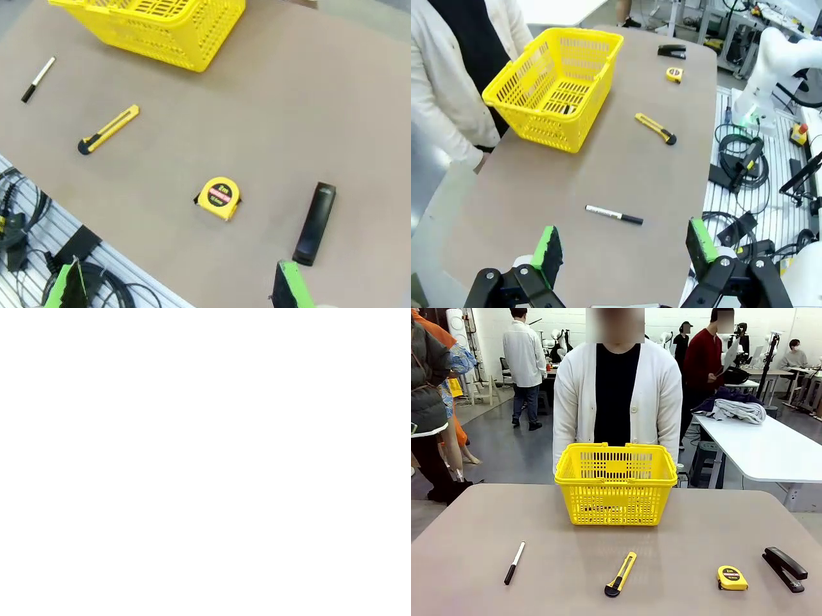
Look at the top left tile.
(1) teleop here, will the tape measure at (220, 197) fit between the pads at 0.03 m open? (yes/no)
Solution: No
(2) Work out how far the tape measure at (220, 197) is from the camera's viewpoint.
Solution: Its depth is about 0.534 m.
